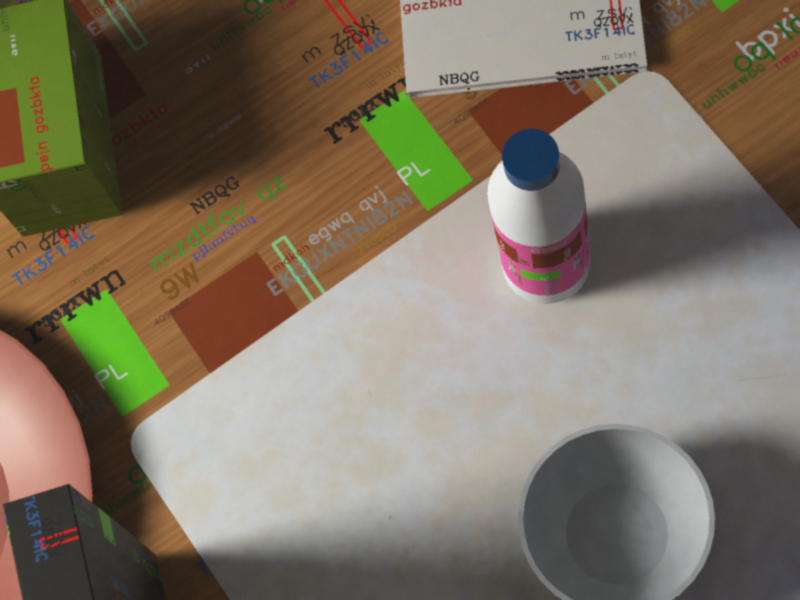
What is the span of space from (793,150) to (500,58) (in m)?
0.189

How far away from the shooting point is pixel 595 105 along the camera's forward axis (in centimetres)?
113.8

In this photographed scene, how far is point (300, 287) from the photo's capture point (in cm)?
112.3

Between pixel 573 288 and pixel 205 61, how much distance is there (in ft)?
0.943

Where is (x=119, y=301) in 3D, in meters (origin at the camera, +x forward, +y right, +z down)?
(1.136, -0.173, 0.001)

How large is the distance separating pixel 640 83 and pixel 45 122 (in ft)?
1.194

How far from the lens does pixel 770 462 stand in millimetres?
1050

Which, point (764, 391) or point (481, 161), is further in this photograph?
point (481, 161)

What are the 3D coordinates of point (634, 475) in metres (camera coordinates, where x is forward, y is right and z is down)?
(1.048, 0.134, 0.100)

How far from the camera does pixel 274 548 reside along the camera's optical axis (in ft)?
3.510

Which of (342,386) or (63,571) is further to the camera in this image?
(342,386)

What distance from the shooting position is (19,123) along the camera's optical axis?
3.586ft

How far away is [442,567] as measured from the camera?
1.054 meters

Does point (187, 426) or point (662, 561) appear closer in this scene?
point (662, 561)

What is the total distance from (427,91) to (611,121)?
11.7cm

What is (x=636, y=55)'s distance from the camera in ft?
3.730

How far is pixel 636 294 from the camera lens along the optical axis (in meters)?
1.094
